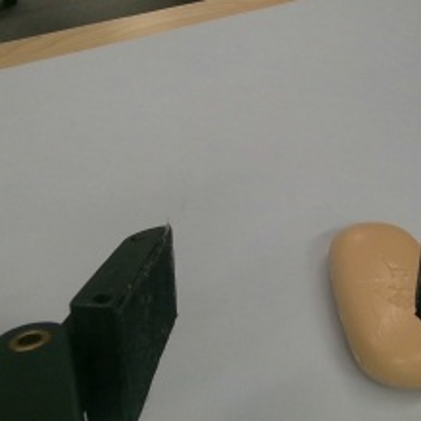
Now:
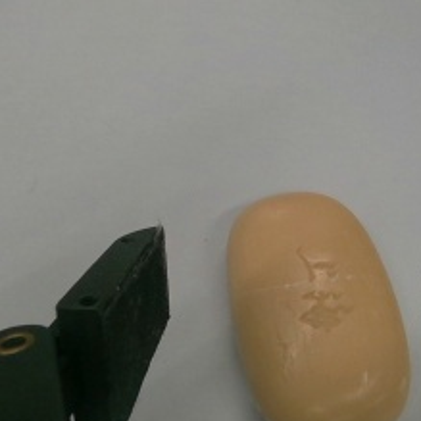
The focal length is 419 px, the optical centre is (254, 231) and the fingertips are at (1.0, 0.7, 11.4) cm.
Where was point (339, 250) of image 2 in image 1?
[409, 260]
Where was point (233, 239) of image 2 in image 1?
[334, 250]
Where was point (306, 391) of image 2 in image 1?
[393, 346]
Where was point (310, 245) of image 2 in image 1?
[390, 255]
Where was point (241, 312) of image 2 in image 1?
[341, 295]
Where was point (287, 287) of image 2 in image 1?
[377, 280]
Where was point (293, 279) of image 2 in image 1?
[381, 276]
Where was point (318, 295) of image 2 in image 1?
[398, 287]
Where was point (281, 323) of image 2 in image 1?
[374, 302]
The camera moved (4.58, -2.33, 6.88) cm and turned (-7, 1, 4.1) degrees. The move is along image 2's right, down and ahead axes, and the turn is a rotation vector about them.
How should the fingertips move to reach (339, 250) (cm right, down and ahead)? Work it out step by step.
Same point in image 1: (409, 260)
Lens distortion: small
With the camera's turn undone = (409, 260) rotated by (7, -1, -4.1) degrees = (401, 198)
Shift in x = 401 − 339 = 62 px
Pixels from centre = 401 − 254 = 147 px
Depth = (focal length × move right − pixels from centre × move ahead) / shift = (419 × 4.58 − 147 × 6.88) / 62 = (1919.02 − 1011.36) / 62 = 907.66 / 62 = 14.6 cm
Right of the camera = (x − centre x) × depth / focal length = (339 − 254) × 14.6 / 419 = 3.0 cm
Down from the camera = (y − centre y) × depth / focal length = (250 − 231) × 14.6 / 419 = 0.7 cm
Offset = (right, down, depth) − fingertips = (3.0, 0.7, 14.6) − (1.0, 0.7, 11.4) = (2.0, 0.0, 3.2) cm
Would the fingertips close on that exact spot? no
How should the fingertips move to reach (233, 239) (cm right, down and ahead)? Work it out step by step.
Same point in image 1: (334, 250)
Lens distortion: small
With the camera's turn undone = (334, 250) rotated by (7, -1, -4.1) degrees = (326, 193)
Shift in x = 326 − 233 = 93 px
Pixels from centre = 326 − 254 = 72 px
Depth = (focal length × move right − pixels from centre × move ahead) / shift = (419 × 4.58 − 72 × 6.88) / 93 = (1919.02 − 495.36) / 93 = 1423.66 / 93 = 15.3 cm
Right of the camera = (x − centre x) × depth / focal length = (233 − 254) × 15.3 / 419 = -0.8 cm
Down from the camera = (y − centre y) × depth / focal length = (239 − 231) × 15.3 / 419 = 0.3 cm
Offset = (right, down, depth) − fingertips = (-0.8, 0.3, 15.3) − (1.0, 0.7, 11.4) = (-1.8, -0.4, 3.9) cm
Would the fingertips close on that exact spot? no
